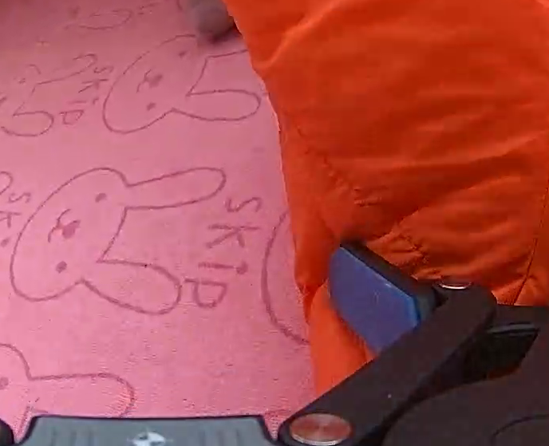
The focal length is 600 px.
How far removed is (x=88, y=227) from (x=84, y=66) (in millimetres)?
138

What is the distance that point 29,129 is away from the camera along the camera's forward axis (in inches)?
12.96

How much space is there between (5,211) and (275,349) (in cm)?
17.2

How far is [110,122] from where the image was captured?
0.31 m

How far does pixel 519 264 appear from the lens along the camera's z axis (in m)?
0.11

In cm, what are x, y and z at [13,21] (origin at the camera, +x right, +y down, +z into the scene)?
(-21.3, -16.3, 43.5)

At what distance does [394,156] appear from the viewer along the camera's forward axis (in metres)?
0.11

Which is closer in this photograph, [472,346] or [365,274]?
[472,346]

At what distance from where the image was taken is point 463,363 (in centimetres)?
8.6

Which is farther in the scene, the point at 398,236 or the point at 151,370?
the point at 151,370

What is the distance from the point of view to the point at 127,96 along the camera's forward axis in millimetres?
315

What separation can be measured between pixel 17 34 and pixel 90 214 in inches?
9.27

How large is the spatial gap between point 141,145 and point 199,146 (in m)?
0.03

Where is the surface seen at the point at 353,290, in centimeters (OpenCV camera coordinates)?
(1.8, 1.5, 13.0)

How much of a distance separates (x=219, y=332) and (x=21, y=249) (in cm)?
11.9

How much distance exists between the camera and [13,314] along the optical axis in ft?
0.81

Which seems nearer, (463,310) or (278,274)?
(463,310)

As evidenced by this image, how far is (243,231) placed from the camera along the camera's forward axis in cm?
23.5

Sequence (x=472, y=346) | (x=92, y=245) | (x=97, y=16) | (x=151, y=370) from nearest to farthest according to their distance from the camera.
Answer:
(x=472, y=346)
(x=151, y=370)
(x=92, y=245)
(x=97, y=16)

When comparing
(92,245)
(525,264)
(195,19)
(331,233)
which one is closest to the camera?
(525,264)

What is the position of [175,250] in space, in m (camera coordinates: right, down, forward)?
(-0.040, 0.012, 0.240)

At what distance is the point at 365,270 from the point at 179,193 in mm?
148

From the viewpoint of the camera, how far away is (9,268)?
0.861 ft
